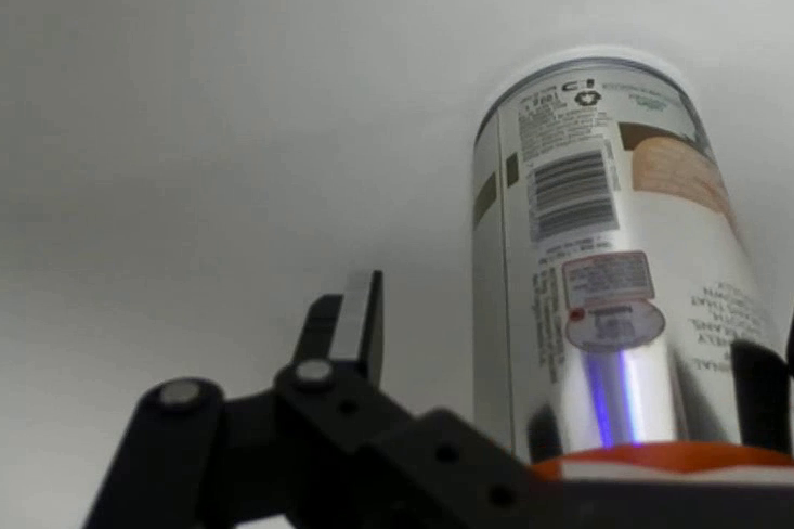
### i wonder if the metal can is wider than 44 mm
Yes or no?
yes

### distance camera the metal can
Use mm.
154

